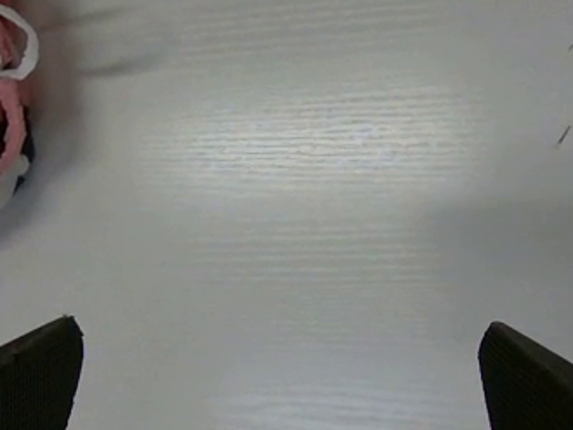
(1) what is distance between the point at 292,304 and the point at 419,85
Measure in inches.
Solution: It's about 4.7 in.
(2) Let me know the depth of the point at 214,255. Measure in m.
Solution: It's 0.342 m away.
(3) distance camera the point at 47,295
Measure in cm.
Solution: The point at 47,295 sits about 38.4 cm away.
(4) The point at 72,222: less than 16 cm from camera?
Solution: no
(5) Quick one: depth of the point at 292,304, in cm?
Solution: It's about 33.1 cm away.
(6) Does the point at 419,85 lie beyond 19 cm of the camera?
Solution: yes
